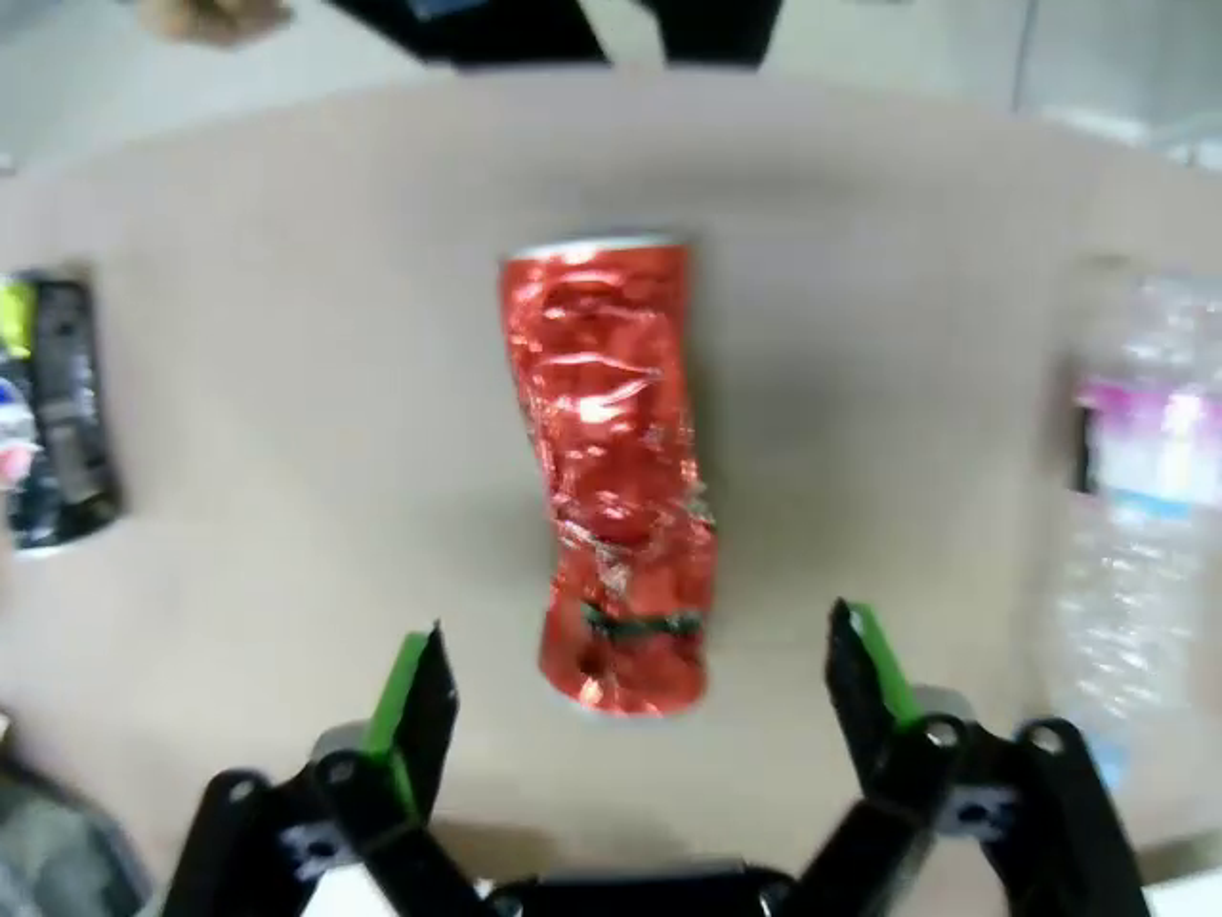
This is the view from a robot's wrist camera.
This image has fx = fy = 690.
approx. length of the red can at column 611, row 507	110 millimeters
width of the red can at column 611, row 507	36 millimeters
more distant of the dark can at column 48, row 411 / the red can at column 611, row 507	The dark can
